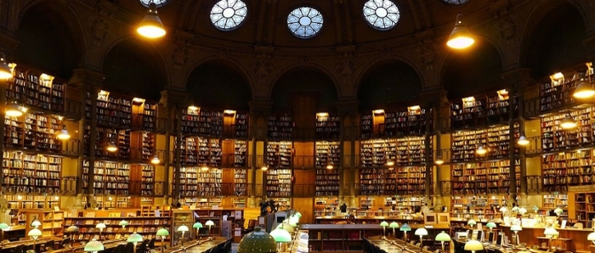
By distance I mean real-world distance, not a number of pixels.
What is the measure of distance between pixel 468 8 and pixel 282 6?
27.7 feet

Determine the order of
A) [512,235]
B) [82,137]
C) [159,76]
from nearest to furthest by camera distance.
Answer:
[512,235] < [82,137] < [159,76]

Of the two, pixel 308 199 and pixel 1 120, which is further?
pixel 308 199

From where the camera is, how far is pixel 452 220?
21.6 meters

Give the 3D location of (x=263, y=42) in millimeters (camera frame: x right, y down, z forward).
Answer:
(-1574, -3828, 28516)

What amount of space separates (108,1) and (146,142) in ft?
20.2

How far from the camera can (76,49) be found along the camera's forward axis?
2275 cm

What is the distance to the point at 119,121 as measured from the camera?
81.4 ft

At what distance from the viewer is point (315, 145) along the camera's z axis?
29297 mm

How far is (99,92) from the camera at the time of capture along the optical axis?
2394 cm

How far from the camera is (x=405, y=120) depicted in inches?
1096

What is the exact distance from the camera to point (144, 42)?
2558cm

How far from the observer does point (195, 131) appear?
27547 millimetres

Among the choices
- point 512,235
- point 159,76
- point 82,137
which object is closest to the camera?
point 512,235

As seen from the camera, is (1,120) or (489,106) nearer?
(1,120)

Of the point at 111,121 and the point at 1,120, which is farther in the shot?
the point at 111,121

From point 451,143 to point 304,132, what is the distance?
6816 millimetres

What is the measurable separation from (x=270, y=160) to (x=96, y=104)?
8662mm

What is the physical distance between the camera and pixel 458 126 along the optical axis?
25.7 m

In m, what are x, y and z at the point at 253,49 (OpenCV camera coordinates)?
(-1.99, -3.50, 28.38)

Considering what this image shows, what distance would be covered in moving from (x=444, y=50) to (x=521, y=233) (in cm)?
1075

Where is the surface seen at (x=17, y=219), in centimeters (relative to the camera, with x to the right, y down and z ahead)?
(-839, 279, 1867)

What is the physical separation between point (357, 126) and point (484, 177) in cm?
654
